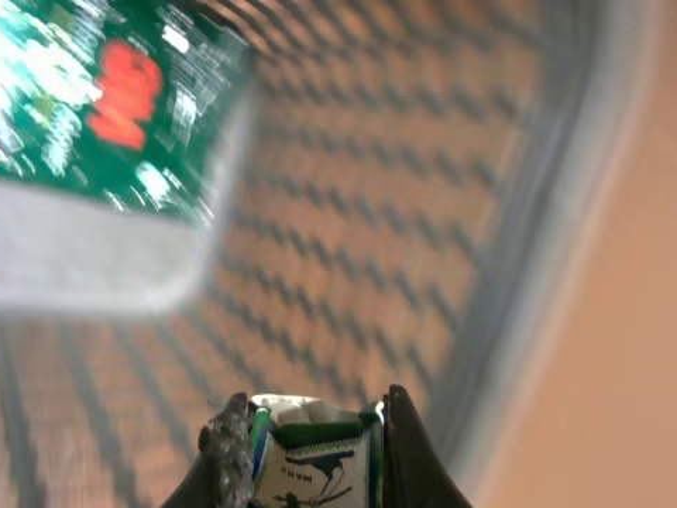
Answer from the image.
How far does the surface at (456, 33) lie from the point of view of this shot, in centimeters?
22.3 cm or so.
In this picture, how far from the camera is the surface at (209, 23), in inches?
I'd estimate 11.6 in.
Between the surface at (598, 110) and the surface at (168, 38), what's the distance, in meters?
Close to 0.247 m.
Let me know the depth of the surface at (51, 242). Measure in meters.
Estimated at 0.276 m.
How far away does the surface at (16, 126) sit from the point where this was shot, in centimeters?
Approximately 25.1 cm.
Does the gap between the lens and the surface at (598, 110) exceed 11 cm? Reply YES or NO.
YES
